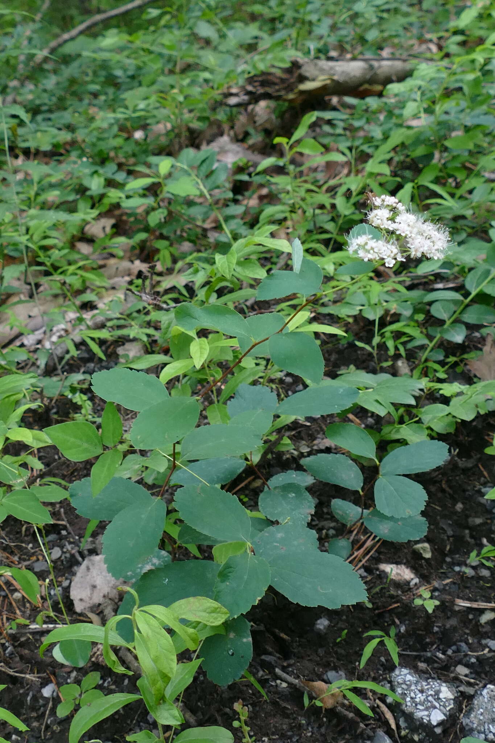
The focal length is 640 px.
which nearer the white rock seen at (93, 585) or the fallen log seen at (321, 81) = The white rock
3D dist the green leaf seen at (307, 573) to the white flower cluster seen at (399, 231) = 0.203 meters
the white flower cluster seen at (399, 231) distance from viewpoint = 0.377 meters
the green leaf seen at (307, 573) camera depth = 0.321 meters
